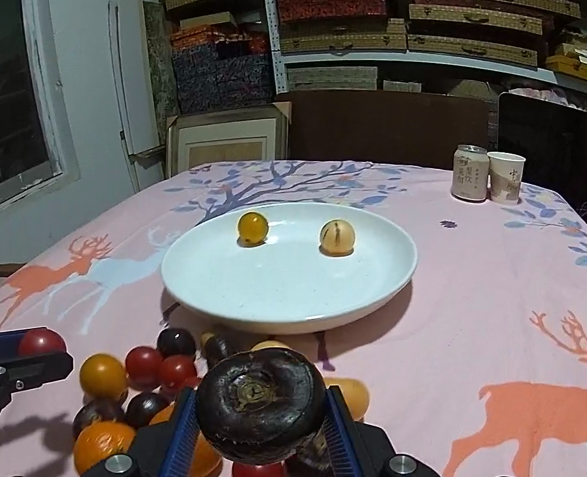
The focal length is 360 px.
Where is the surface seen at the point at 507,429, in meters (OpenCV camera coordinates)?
(0.148, 0.118, 0.186)

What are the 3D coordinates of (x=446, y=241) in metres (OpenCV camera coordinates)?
(0.198, -0.002, 0.441)

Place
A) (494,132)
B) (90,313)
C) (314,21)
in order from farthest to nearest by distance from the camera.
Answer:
(314,21)
(494,132)
(90,313)

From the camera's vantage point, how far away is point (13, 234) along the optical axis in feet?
3.634

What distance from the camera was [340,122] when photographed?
146.6 centimetres

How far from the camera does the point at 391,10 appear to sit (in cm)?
120.6

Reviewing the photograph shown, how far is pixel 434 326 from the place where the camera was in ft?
0.958

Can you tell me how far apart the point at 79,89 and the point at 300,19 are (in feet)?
3.189

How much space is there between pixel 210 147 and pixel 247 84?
14.27 inches

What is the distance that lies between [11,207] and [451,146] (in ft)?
5.681

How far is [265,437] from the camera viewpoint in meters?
0.091

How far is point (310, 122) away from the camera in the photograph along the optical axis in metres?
1.511

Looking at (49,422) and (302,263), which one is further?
(302,263)

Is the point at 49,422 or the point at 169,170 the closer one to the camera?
the point at 49,422

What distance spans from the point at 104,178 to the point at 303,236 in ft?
4.574

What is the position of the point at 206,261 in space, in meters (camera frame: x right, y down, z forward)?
(-0.098, 0.025, 0.399)

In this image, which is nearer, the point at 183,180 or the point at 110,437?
the point at 110,437

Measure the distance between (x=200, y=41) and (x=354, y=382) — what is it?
6.184 ft

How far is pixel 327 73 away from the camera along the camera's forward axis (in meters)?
1.465

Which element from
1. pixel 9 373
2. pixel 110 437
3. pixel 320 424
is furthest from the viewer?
pixel 110 437

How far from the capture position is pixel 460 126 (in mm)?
1283

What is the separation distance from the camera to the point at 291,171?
0.760 m

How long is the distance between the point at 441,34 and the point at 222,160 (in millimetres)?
1123
